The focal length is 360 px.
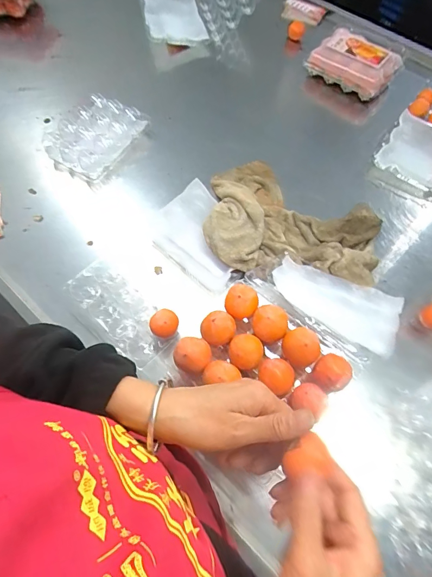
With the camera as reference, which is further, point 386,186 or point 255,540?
point 386,186

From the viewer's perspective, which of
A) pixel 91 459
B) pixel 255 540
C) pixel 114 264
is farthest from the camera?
pixel 114 264

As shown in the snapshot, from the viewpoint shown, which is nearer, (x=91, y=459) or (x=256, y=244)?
(x=91, y=459)

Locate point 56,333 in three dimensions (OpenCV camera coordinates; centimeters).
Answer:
(-14.6, 4.1, 33.4)

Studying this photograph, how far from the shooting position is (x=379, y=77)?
2.626 feet

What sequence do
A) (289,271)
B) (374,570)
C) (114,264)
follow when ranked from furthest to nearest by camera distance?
(114,264)
(289,271)
(374,570)

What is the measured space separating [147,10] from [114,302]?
0.804 metres

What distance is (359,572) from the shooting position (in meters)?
0.255

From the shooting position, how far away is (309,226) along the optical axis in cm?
67.0

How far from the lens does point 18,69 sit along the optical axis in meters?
0.950

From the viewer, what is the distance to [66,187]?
0.751 m

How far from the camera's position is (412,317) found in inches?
25.22

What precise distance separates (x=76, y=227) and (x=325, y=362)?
1.700ft

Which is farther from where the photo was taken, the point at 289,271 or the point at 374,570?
the point at 289,271

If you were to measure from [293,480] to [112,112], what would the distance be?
79.6cm

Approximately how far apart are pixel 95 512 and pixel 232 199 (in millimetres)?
559

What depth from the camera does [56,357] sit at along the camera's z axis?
30.7 cm

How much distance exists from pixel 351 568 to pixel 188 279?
458mm

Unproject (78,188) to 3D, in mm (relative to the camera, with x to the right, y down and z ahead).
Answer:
(-283, -206, 752)

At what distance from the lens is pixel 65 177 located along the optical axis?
763 mm

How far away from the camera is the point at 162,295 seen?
0.628 metres

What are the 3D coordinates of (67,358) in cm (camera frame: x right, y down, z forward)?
(-12.6, 5.9, 30.6)

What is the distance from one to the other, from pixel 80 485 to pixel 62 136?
0.733 metres
